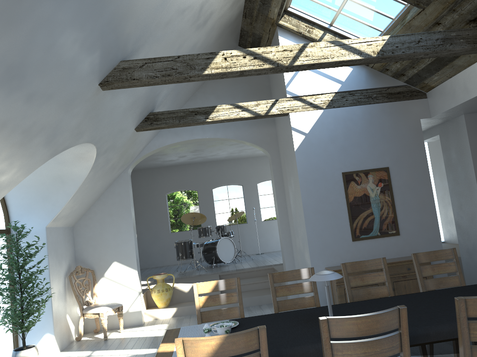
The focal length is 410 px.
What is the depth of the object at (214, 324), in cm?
324.0
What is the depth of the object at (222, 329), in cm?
297.2
